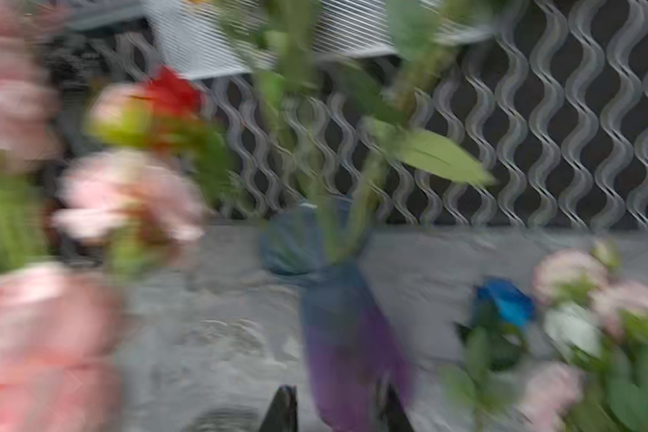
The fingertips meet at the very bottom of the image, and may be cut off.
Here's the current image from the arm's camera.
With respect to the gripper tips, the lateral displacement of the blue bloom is 18.0 centimeters to the right.
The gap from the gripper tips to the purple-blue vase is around 31.2 centimeters.
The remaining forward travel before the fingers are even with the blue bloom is 30.3 centimeters.
